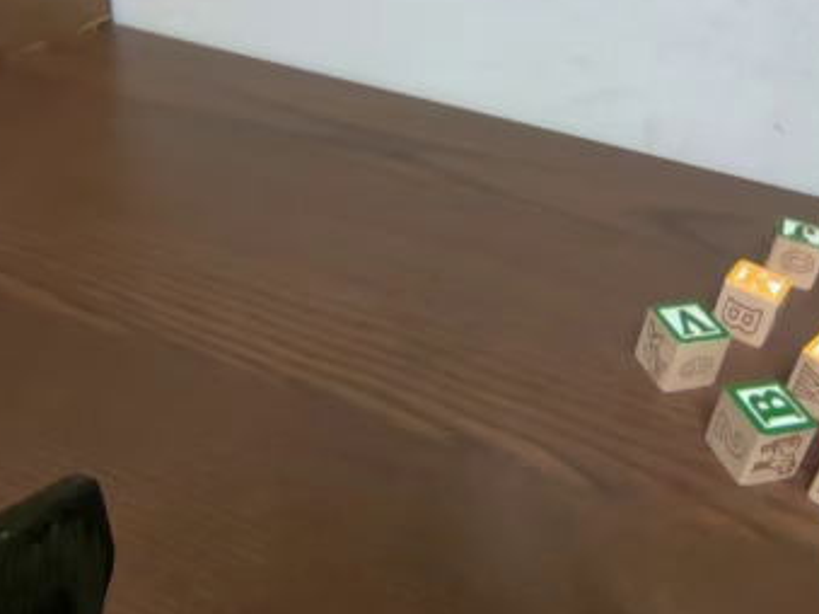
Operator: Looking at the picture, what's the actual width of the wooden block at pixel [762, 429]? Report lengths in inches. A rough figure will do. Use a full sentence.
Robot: A grasp on the wooden block at pixel [762, 429] requires a jaw opening of about 2 in.
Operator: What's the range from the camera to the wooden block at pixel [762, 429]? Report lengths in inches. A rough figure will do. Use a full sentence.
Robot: From the viewpoint of this photo, the wooden block at pixel [762, 429] is 13 in away.
